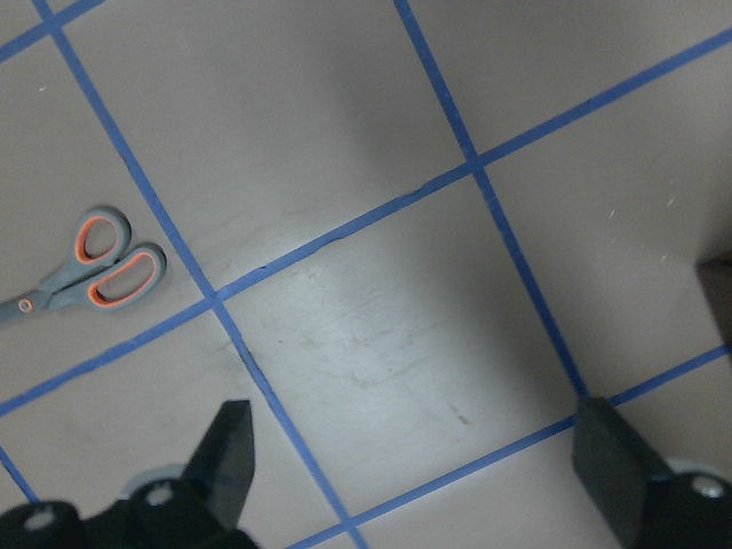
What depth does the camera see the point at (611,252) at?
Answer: About 43.1 centimetres
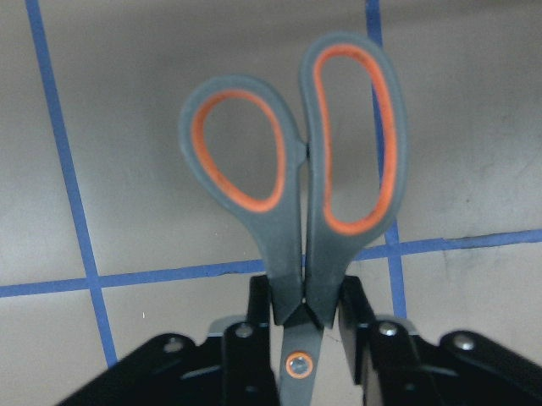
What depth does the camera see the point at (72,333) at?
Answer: About 32.3 centimetres
